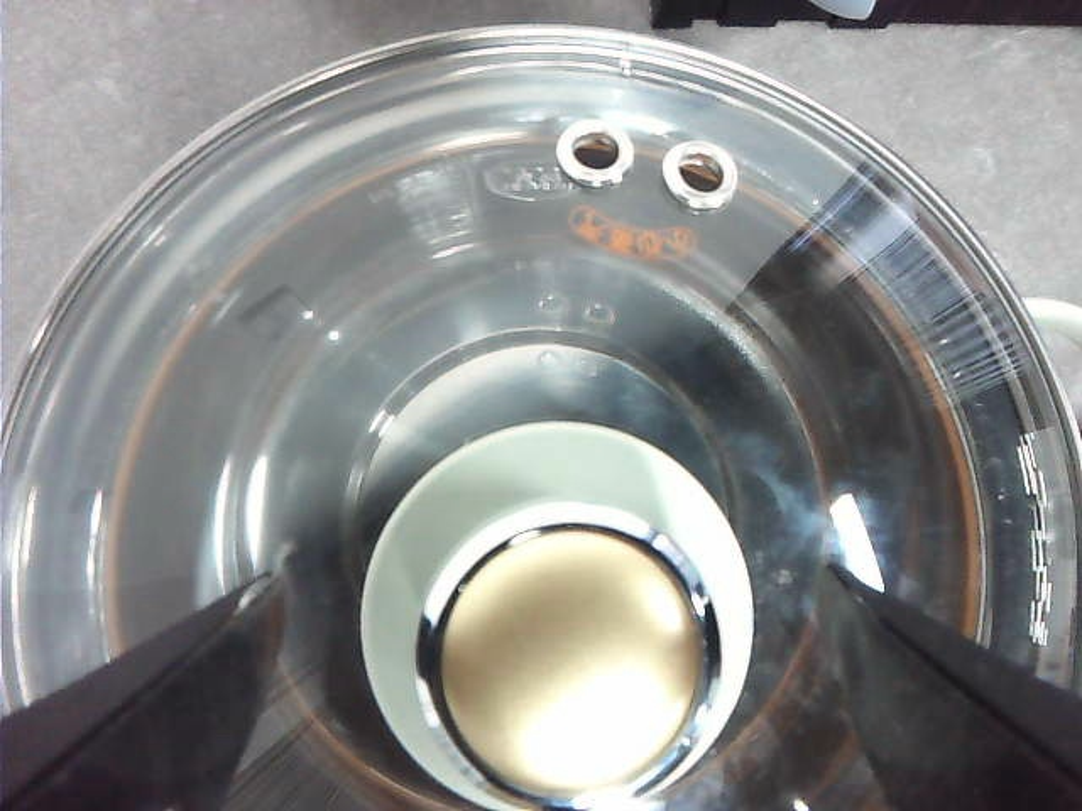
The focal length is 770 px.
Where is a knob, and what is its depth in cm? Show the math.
Position in the image: (568, 661)
Edge pixels: (448, 715), (693, 609)
Apparent size = sqrt((693 - 448)^2 + (715 - 609)^2) = 267 px
Actual size ≈ 3.9 cm
Distance = focal length * actual size / apparent size = 770 * 3.9 / 267 = 11.2 cm
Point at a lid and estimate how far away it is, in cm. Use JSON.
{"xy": [508, 338], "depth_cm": 26.7}
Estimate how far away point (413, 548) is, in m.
0.132
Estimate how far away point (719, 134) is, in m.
0.169
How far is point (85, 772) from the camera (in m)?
0.076
